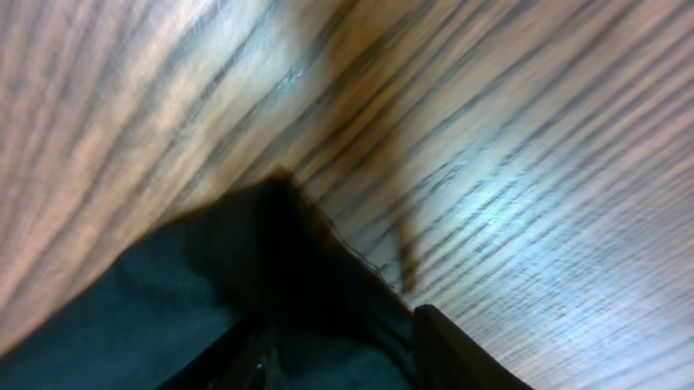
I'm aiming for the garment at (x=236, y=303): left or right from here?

Left.

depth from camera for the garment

104 mm.

